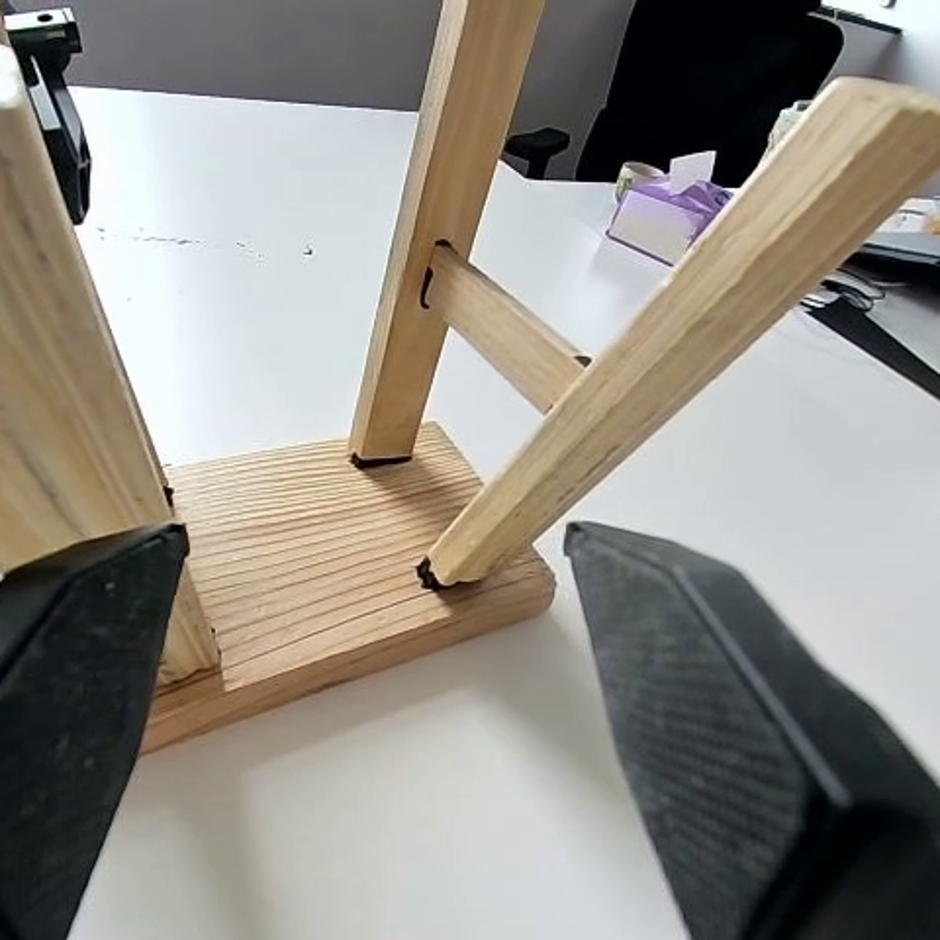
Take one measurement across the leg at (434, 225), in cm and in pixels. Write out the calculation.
Physical size ≈ 2.9 cm
Endpoints: (400, 216), (473, 237)
Apparent size = √((473 - 400)² + (237 - 216)²) = 76 px
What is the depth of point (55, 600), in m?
0.066
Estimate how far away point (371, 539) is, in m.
0.268
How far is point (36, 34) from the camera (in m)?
0.208
